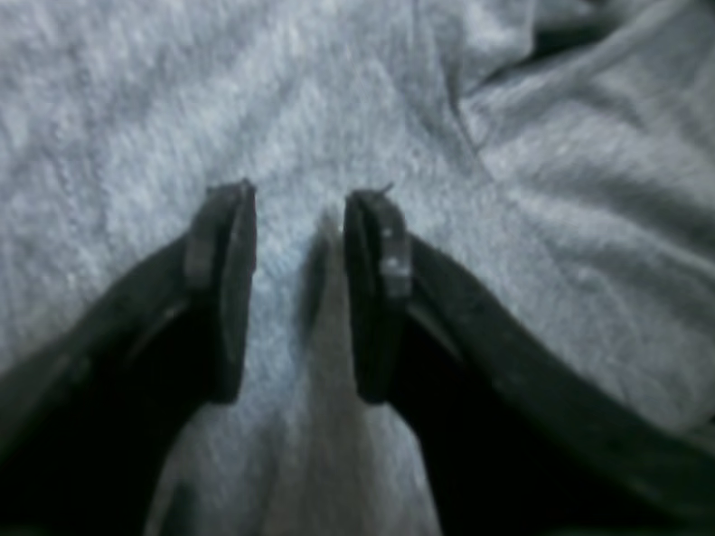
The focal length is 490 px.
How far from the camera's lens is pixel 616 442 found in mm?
57

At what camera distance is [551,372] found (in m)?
0.067

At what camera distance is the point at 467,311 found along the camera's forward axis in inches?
3.03

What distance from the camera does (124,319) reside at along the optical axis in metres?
0.070

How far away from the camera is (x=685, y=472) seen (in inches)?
2.11

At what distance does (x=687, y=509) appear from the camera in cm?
4.9

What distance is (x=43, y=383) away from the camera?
58 millimetres
